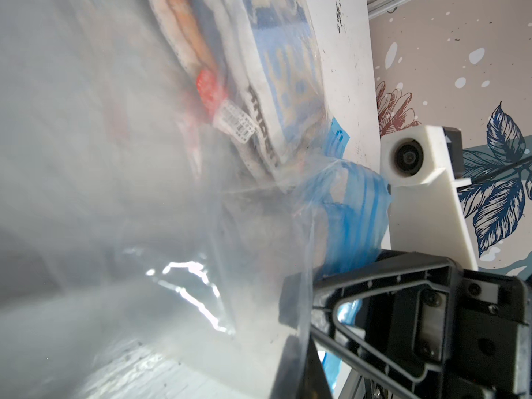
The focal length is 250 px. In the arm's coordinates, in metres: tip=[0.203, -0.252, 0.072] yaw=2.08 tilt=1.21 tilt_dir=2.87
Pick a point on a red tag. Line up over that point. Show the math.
Red tag: pixel (212, 93)
Where the gripper would land: (297, 346)
Gap right in the picture ≈ -0.021 m
Gap up in the picture ≈ 0.106 m
Picture right, in the arm's axes = (cos(yaw), sin(yaw)) = (cos(2.08), sin(2.08)) = (-0.487, 0.873)
Picture up, in the arm's axes = (-sin(yaw), cos(yaw)) = (-0.873, -0.487)
Move = gap right * picture right + gap up * picture up = -0.021 * (-0.487, 0.873) + 0.106 * (-0.873, -0.487) = (-0.082, -0.070) m
Goal = tip + move = (0.203, -0.252) + (-0.082, -0.070) = (0.121, -0.322) m
Distance to move = sqrt((-0.082)^2 + (-0.070)^2) = 0.108 m
Already lined up (within 0.02 m)? 0.108 >= 0.02, so no
